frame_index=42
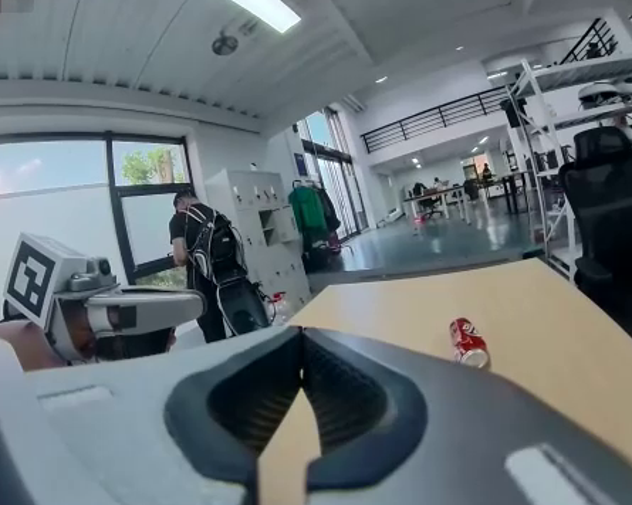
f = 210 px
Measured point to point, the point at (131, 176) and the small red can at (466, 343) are nine feet apart.
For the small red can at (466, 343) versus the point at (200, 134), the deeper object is the point at (200, 134).
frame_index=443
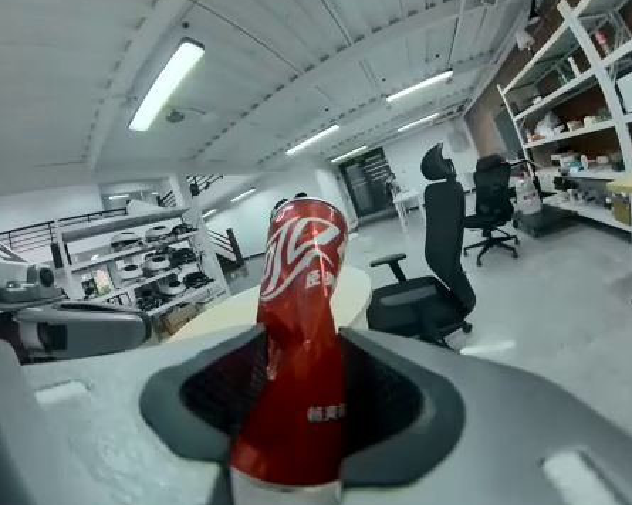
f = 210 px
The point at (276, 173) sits fifteen feet from the camera.
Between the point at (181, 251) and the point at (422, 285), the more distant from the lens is the point at (181, 251).
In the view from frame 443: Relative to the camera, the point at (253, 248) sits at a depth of seventeen feet.
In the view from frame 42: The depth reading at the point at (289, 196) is eleven feet.
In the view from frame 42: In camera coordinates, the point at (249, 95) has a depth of seven feet.
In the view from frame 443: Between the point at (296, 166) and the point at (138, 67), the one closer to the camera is the point at (138, 67).
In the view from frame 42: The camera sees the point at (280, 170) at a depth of eleven feet.
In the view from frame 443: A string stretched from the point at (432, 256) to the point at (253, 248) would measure fifteen feet.
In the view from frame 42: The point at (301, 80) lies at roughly seven feet from the camera.
